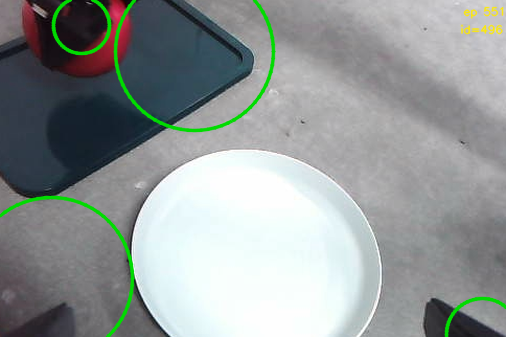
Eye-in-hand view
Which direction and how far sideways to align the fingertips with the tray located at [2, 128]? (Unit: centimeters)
20.4 to the left

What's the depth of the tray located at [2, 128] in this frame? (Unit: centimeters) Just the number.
39.0

